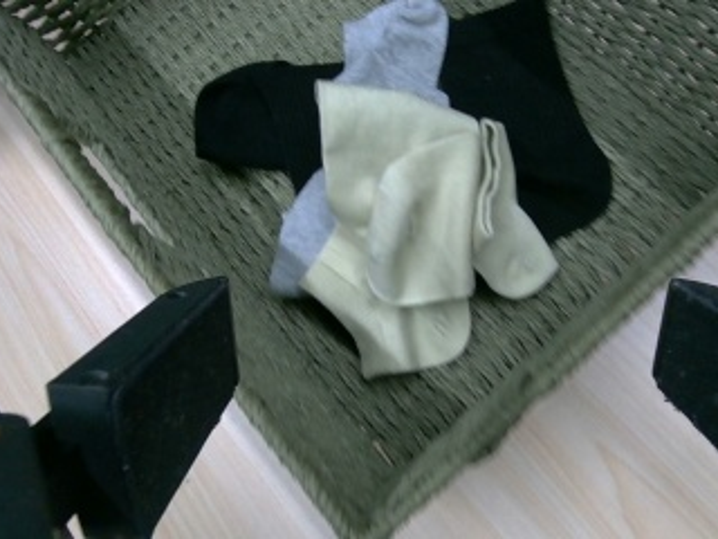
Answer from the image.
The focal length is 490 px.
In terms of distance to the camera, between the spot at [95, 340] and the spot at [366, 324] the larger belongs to the spot at [95, 340].
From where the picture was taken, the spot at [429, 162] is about 24.0 centimetres away.
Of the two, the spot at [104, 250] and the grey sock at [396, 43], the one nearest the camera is the grey sock at [396, 43].
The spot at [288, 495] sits 27.5 centimetres from the camera.
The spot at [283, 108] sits 30.3 centimetres from the camera.
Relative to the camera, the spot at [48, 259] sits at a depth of 34.6 centimetres.
